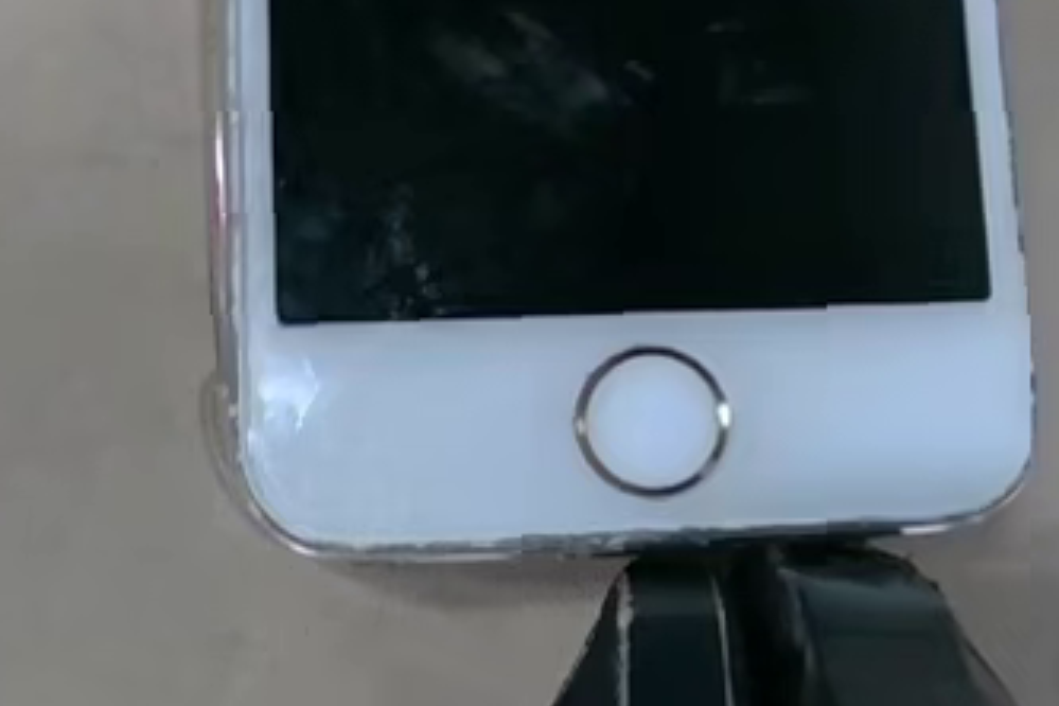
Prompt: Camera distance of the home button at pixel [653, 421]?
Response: 9 cm from the camera.

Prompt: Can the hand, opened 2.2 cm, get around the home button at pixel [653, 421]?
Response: yes

